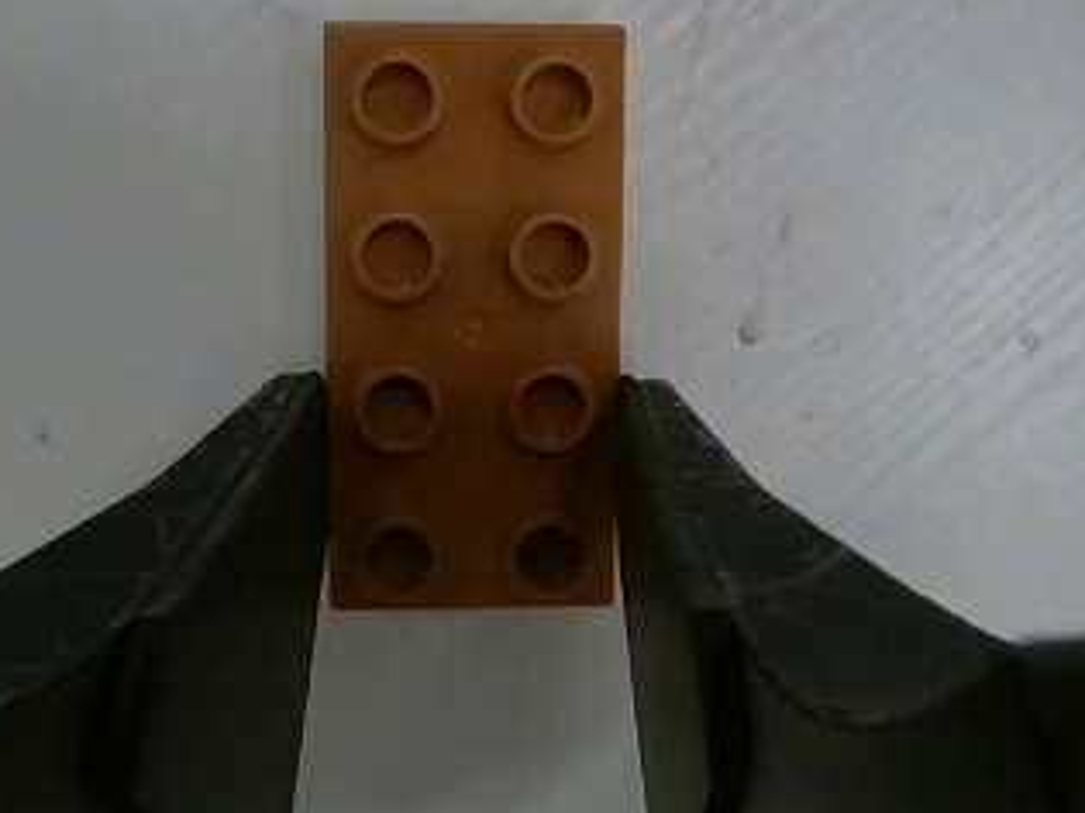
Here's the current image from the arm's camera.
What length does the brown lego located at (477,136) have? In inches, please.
approx. 2.5 in
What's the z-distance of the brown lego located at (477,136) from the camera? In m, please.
approx. 0.142 m
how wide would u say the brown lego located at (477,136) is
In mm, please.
approx. 31 mm
